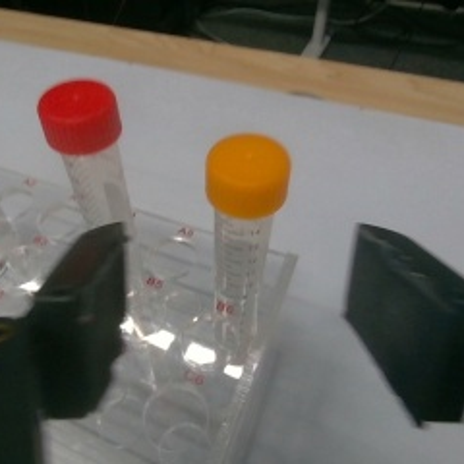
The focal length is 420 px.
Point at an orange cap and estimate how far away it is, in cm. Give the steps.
Location: (250, 159)
Opposite edges: (205, 175), (289, 175)
Apparent span = 289 − 205 = 84 px
Physical span ≈ 2.0 cm
Distance = focal length × physical span ÷ apparent span = 420 × 2.0 ÷ 84 = 10.0 cm
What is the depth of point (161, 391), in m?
0.117
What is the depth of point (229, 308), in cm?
13.2
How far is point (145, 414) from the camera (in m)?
0.113
